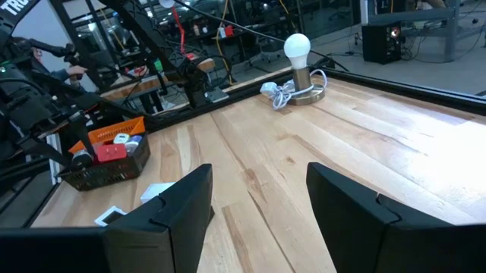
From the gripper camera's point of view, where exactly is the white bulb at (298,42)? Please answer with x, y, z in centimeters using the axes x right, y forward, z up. (13.1, 57.5, 21.3)
